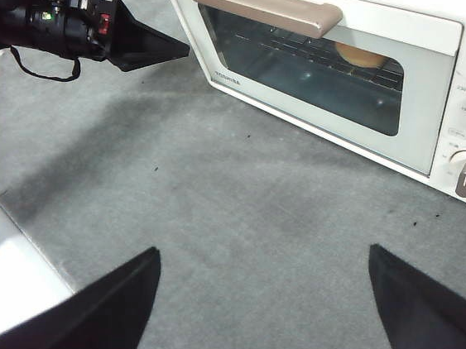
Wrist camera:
Where along the depth axis is the handle near 305,18, counting from the camera? [cm] Just the number. Answer: 26.1
In the wrist image, what vertical offset does the handle near 305,18 have from the end effector's pointing axis? [cm] Answer: 7.5 up
What is the lateral distance, with direction, from the gripper tips to the handle near 305,18? [cm] Answer: 2.9 to the right
